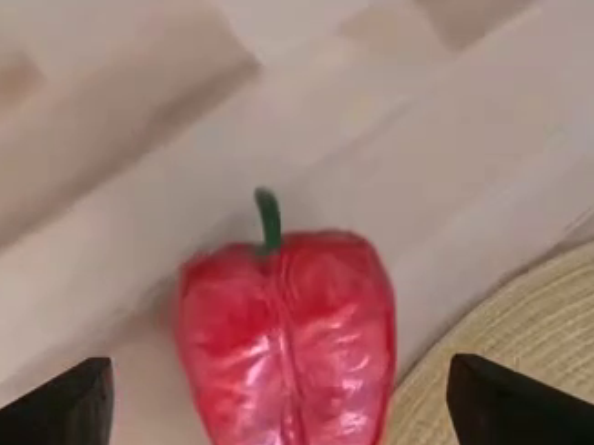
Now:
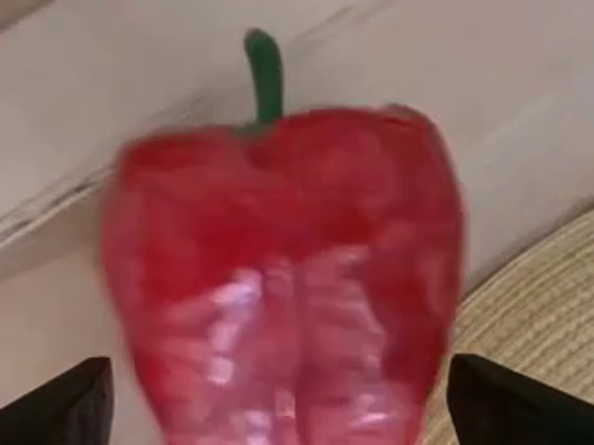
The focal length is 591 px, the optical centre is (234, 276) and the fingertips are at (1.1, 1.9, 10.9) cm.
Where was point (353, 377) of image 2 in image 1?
[333, 401]
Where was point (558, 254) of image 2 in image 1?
[498, 309]
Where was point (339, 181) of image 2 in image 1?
[314, 280]
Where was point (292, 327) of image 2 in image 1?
[291, 371]
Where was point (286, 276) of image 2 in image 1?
[284, 340]
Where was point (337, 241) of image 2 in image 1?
[315, 317]
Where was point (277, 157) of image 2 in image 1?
[275, 269]
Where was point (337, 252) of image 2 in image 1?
[315, 323]
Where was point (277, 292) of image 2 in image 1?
[280, 350]
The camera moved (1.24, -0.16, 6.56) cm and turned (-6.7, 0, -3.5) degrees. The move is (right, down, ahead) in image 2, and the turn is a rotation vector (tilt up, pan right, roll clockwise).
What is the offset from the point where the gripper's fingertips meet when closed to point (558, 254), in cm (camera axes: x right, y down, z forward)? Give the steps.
Same point in image 1: (498, 309)
Lens distortion: small
Without the rotation = (498, 309) rotated by (6.7, 0, 3.5) degrees = (497, 256)
Disparity in x = 497 - 558 = -61 px
Pixels from centre = 497 - 234 = 263 px
Depth = (focal length × move right - pixels from centre × move ahead) / disparity = (591 × 1.24 - 263 × 6.56) / (-61) = (732.84 - 1725.28) / (-61) = -992.44 / (-61) = 16.3 cm
Right of the camera = (x - centre x) × depth / focal length = (558 - 234) × 16.3 / 591 = 8.9 cm
Down from the camera = (y - centre y) × depth / focal length = (254 - 276) × 16.3 / 591 = -0.6 cm
Offset = (right, down, depth) - fingertips = (8.9, -0.6, 16.3) - (1.1, 1.9, 10.9) = (7.8, -2.5, 5.4) cm
Between the fingers? no
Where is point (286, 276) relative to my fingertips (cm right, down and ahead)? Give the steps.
Same point in image 1: (284, 340)
Lens distortion: small
Without the rotation = (284, 340) rotated by (6.7, 0, 3.5) degrees = (282, 274)
Disparity in x = 282 - 286 = -4 px, too small to triangulate
Depth ≈ 10.2 cm
Right of the camera = (x - centre x) × depth / focal length = (286 - 234) × 10.2 / 591 = 0.9 cm
Down from the camera = (y - centre y) × depth / focal length = (276 - 276) × 10.2 / 591 = 0.0 cm
Offset = (right, down, depth) - fingertips = (0.9, 0.0, 10.2) - (1.1, 1.9, 10.9) = (-0.2, -1.9, -0.7) cm
Between the fingers? no
